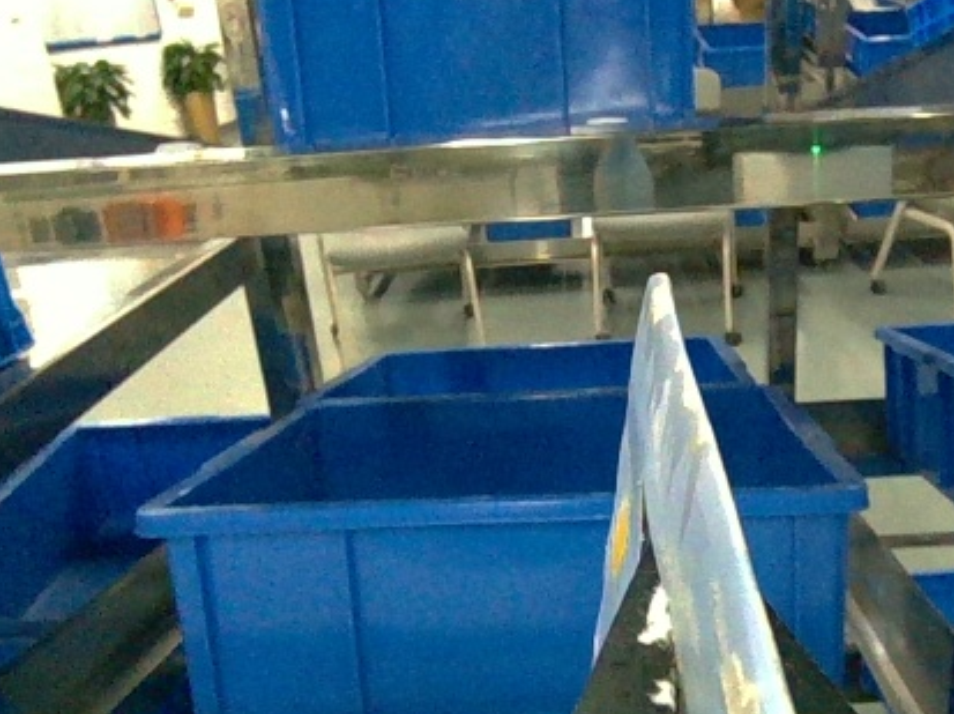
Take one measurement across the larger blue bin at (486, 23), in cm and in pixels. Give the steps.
Real size: about 32.5 cm
Endpoints: (265, 39), (691, 10)
Size in pixels = sqrt((691 - 265)^2 + (39 - 10)^2) = 427 px
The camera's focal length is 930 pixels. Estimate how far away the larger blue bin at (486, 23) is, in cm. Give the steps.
Distance from the camera = focal length * real size / size in pixels = 930 * 32.5 / 427 = 70.8 cm
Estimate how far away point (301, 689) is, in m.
0.620
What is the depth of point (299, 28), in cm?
70.8
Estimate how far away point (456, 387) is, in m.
1.256
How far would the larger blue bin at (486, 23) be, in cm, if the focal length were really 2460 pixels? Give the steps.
Distance from the camera = focal length * real size / size in pixels = 2460 * 32.5 / 427 = 187.2 cm
